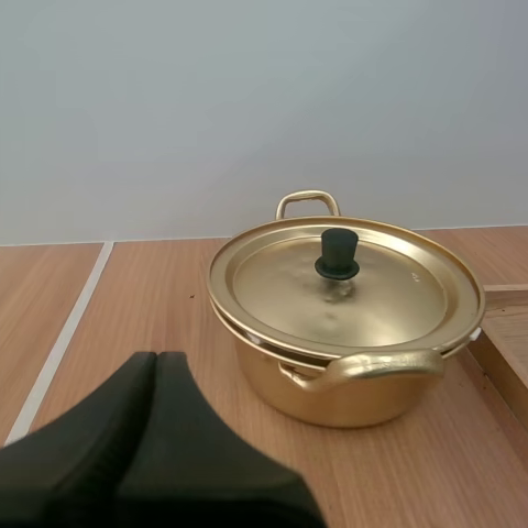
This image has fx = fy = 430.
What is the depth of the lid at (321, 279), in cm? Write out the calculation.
Real size ≈ 16.8 cm
Opposite edges: (232, 239), (462, 342)
Size in pixels = √((462 - 232)² + (342 - 239)²) = 252 px
Distance from the camera = focal length · real size / size in pixels = 430 · 16.8 / 252 = 28.7 cm
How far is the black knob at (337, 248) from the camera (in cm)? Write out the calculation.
Real size ≈ 3.3 cm
Opposite edges: (337, 228), (337, 279)
Size in pixels = 279 - 228 = 51 px
Distance from the camera = focal length · real size / size in pixels = 430 · 3.3 / 51 = 27.8 cm
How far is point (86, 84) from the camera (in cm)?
41.6
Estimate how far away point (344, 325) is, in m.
0.24
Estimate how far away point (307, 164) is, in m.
0.45
